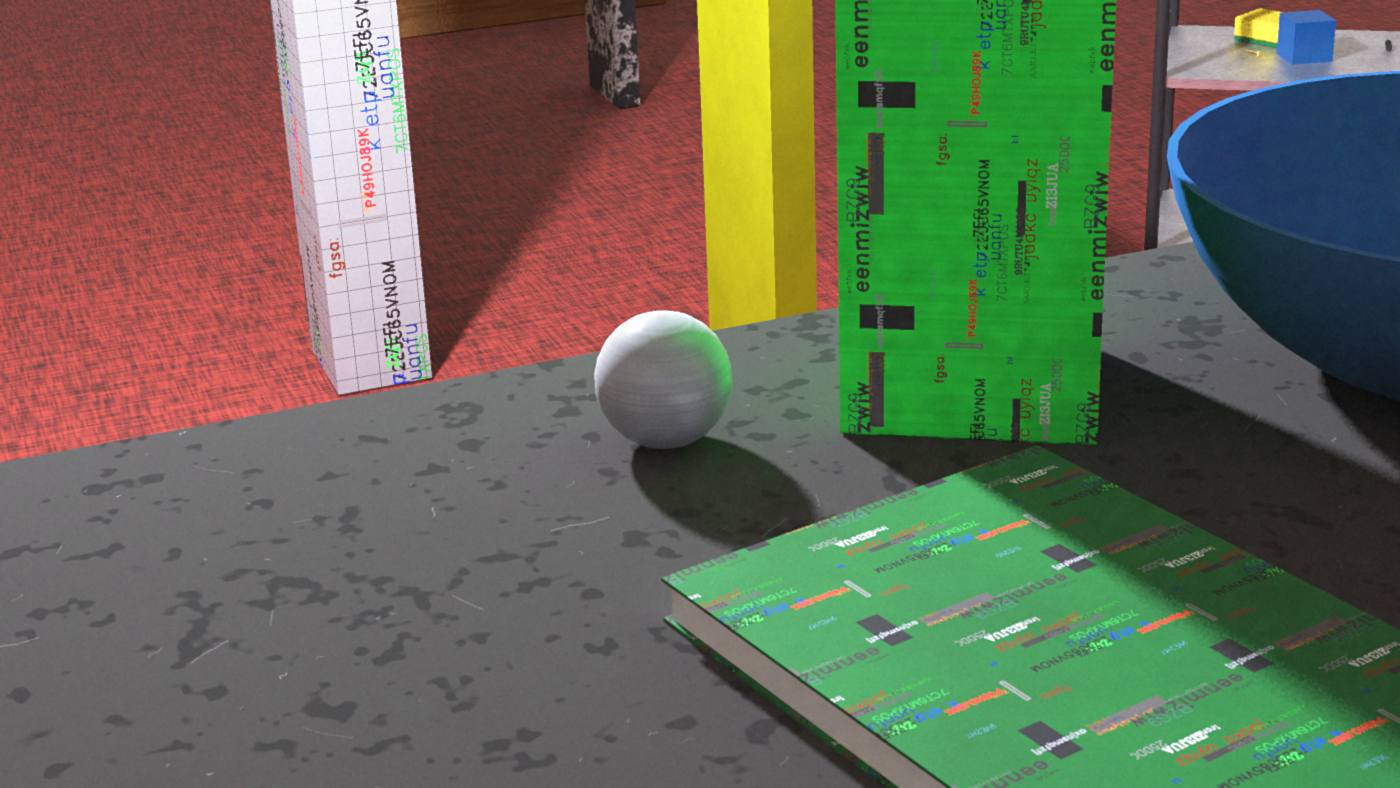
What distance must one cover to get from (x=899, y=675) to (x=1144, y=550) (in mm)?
85

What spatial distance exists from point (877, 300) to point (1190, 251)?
0.191m

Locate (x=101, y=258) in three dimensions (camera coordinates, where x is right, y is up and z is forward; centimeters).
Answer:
(-78.3, 17.7, 283.4)

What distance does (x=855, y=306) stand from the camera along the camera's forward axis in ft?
2.023

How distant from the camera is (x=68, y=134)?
10.976ft

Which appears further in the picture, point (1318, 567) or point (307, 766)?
point (1318, 567)

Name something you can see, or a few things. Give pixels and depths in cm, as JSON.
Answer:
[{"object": "ball", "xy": [663, 379], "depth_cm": 60.6}]

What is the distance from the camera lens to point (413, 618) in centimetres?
54.6

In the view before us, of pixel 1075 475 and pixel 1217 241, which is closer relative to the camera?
pixel 1075 475

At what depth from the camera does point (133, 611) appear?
55.4 cm

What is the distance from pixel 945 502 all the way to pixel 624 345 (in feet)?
0.347

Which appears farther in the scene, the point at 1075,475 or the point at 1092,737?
the point at 1075,475

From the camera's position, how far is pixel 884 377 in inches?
24.57

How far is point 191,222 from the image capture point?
116.15 inches

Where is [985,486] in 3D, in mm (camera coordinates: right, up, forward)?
(76, -24, 573)

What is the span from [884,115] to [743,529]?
0.119 meters

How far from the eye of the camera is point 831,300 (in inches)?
102.62

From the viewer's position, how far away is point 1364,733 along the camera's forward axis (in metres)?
0.462
